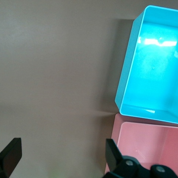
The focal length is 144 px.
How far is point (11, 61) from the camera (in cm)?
52.0
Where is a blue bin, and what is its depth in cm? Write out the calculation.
Location: (127, 74)
Edges: (152, 119), (170, 9)
Apparent span = sqrt((170 - 152)**2 + (119 - 9)**2) = 111 px
True span ~ 32.4 cm
Depth = focal length * true span / apparent span = 144 * 32.4 / 111 = 42.0 cm
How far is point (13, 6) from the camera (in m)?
0.480
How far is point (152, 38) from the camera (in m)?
0.500
